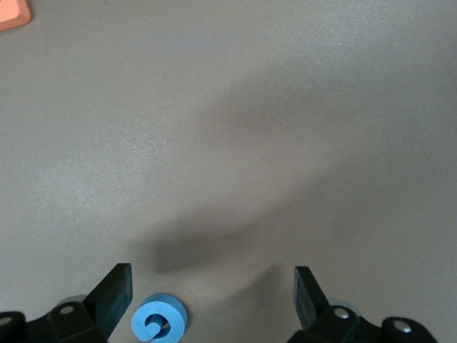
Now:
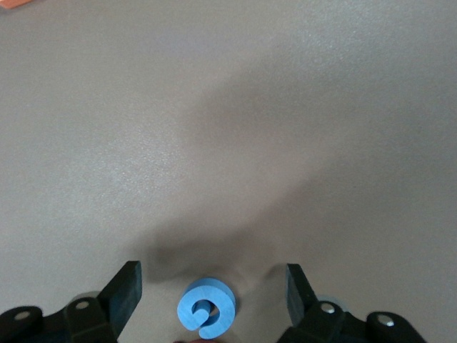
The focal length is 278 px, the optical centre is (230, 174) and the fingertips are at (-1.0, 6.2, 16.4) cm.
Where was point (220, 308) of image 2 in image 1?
[171, 323]
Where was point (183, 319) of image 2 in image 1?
[136, 331]
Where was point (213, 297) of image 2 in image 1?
[165, 312]
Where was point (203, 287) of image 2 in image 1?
[156, 303]
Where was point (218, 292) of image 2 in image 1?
[169, 308]
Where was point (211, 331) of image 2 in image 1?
out of view
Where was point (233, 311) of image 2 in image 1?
[184, 326]
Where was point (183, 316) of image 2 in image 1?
[136, 329]
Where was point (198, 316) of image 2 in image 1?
[150, 329]
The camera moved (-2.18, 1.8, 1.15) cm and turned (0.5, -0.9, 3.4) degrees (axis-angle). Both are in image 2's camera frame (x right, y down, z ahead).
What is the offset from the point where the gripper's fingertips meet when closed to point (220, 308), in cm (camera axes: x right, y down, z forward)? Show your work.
Same point in image 1: (171, 323)
Lens distortion: small
Without the rotation = (171, 323) rotated by (-0.5, 0.9, -3.4) degrees = (184, 329)
Disparity in x = 184 - 220 = -36 px
Pixels from centre = 184 - 230 = -46 px
Depth = (focal length × move right - pixels from centre × move ahead) / disparity = (278 × (-2.18) - (-46) × 1.15) / (-36) = (-606.04 - (-52.9)) / (-36) = -553.14 / (-36) = 15.4 cm
Right of the camera = (x - centre x) × depth / focal length = (220 - 230) × 15.4 / 278 = -0.6 cm
Down from the camera = (y - centre y) × depth / focal length = (308 - 174) × 15.4 / 278 = 7.4 cm
Offset = (right, down, depth) - fingertips = (-0.6, 7.4, 15.4) - (-1.0, 6.2, 16.4) = (0.4, 1.2, -1.0) cm
Between the fingers? maybe
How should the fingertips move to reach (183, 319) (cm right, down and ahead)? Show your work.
Same point in image 1: (136, 331)
Lens distortion: small
Without the rotation = (136, 331) rotated by (-0.5, 0.9, -3.4) degrees = (150, 339)
Disparity in x = 150 - 183 = -33 px
Pixels from centre = 150 - 230 = -80 px
Depth = (focal length × move right - pixels from centre × move ahead) / disparity = (278 × (-2.18) - (-80) × 1.15) / (-33) = (-606.04 - (-92)) / (-33) = -514.04 / (-33) = 15.6 cm
Right of the camera = (x - centre x) × depth / focal length = (183 - 230) × 15.6 / 278 = -2.6 cm
Down from the camera = (y - centre y) × depth / focal length = (319 - 174) × 15.6 / 278 = 8.1 cm
Offset = (right, down, depth) - fingertips = (-2.6, 8.1, 15.6) - (-1.0, 6.2, 16.4) = (-1.6, 1.9, -0.8) cm
Between the fingers? no
